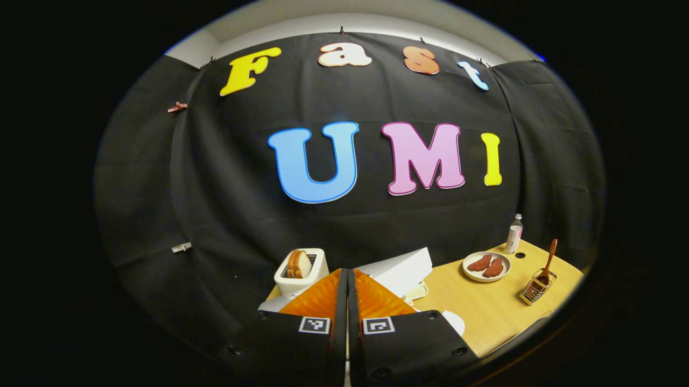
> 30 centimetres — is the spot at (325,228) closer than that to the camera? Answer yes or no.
No.
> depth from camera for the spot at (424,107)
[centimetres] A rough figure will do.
Roughly 54 centimetres from the viewpoint.
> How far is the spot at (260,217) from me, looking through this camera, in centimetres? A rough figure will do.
Estimated at 57 centimetres.
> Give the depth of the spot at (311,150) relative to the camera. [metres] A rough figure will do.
0.56 metres from the camera.
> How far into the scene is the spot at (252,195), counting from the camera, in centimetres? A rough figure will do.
I'd say 56 centimetres.
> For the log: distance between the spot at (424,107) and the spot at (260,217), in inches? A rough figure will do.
The distance is about 31 inches.
